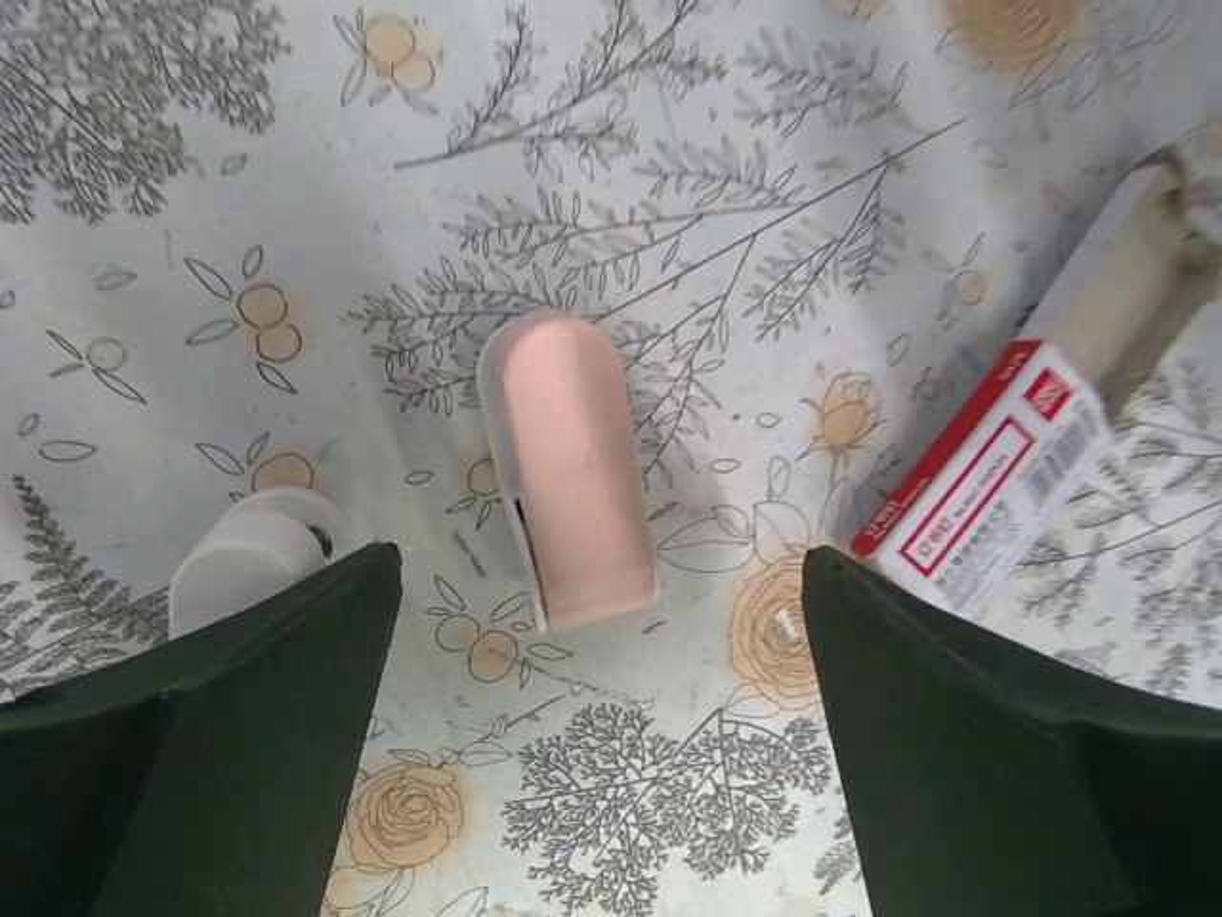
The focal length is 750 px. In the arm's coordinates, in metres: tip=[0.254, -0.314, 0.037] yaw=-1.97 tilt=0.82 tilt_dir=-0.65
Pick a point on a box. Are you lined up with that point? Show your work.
Box: pixel (984, 478)
Where the gripper would land, going straight down: (596, 561)
Gap right in the image ≈ 0.095 m
Gap up in the image ≈ 0.013 m
Image right, in the arm's axes = (cos(yaw), sin(yaw)) = (cos(-1.97), sin(-1.97)) = (-0.389, -0.921)
Image up, in the arm's axes = (-sin(yaw), cos(yaw)) = (0.921, -0.389)
Move = gap right × image right + gap up × image up = 0.095 × (-0.389, -0.921) + 0.013 × (0.921, -0.389) = (-0.025, -0.093) m
New position = tip + move = (0.254, -0.314) + (-0.025, -0.093) = (0.229, -0.407) m
Distance to move = √((-0.025)² + (-0.093)²) = 0.096 m
Lined up (within 0.02 m)? 0.096 ≥ 0.02, so no
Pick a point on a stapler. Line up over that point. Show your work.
Stapler: pixel (566, 472)
Where the gripper would land, going straight down: (596, 561)
Gap right in the image ≈ -0.008 m
Gap up in the image ≈ 0.019 m
Image right, in the arm's axes = (cos(yaw), sin(yaw)) = (cos(-1.97), sin(-1.97)) = (-0.389, -0.921)
Image up, in the arm's axes = (-sin(yaw), cos(yaw)) = (0.921, -0.389)
Move = gap right × image right + gap up × image up = -0.008 × (-0.389, -0.921) + 0.019 × (0.921, -0.389) = (0.021, 0.000) m
New position = tip + move = (0.254, -0.314) + (0.021, 0.000) = (0.275, -0.314) m
Distance to move = √(0.021² + 0.000²) = 0.021 m
Already lined up (within 0.02 m)? 0.021 ≥ 0.02, so no
